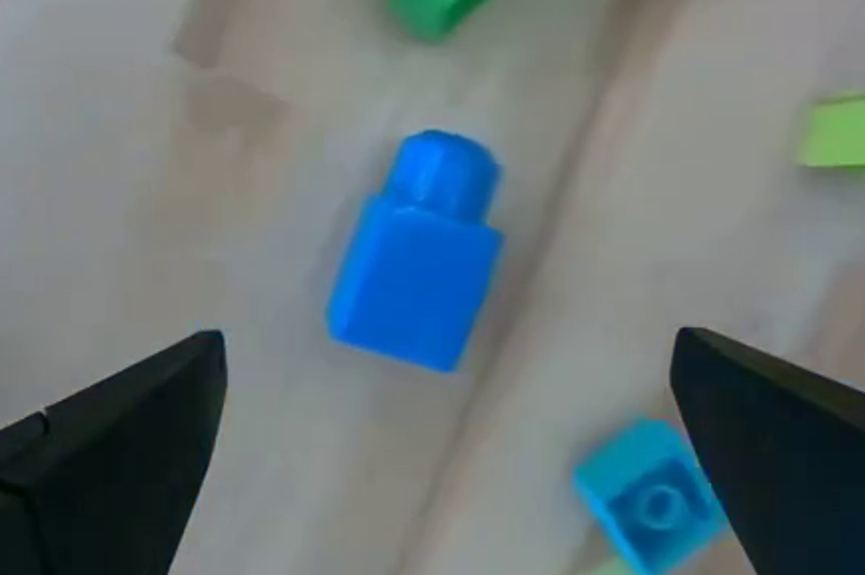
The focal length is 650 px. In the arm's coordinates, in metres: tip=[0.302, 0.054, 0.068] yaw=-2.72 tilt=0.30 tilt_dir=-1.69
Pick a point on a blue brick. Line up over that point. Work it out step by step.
Blue brick: pixel (418, 276)
Where the gripper would land: (406, 300)
Offset right in the image: about 0.004 m
Offset up in the image: about 0.006 m
Image right, in the arm's axes = (cos(yaw), sin(yaw)) = (cos(-2.72), sin(-2.72)) = (-0.912, -0.409)
Image up, in the arm's axes = (-sin(yaw), cos(yaw)) = (0.409, -0.912)
Move = offset right * image right + offset up * image up = 0.004 * (-0.912, -0.409) + 0.006 * (0.409, -0.912) = (-0.001, -0.007) m
New position = tip + move = (0.302, 0.054) + (-0.001, -0.007) = (0.301, 0.047) m
Length of the move = sqrt((-0.001)^2 + (-0.007)^2) = 0.007 m
Already lined up (within 0.02 m)? 0.007 < 0.02, so yes
